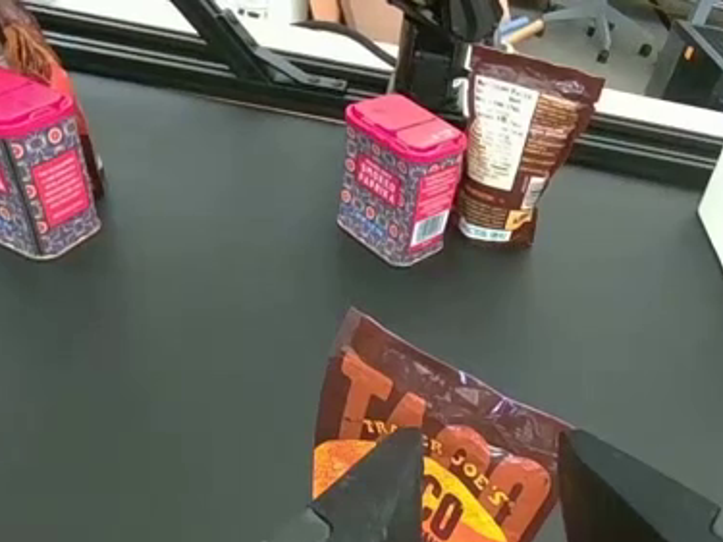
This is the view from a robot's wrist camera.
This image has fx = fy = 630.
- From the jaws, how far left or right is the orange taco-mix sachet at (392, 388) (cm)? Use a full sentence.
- Measured sideways from the fingers, the position of the orange taco-mix sachet at (392, 388) is 2.2 centimeters left.
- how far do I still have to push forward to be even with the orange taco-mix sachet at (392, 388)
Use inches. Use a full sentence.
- The axial distance from the jaws to the orange taco-mix sachet at (392, 388) is 2.8 inches.
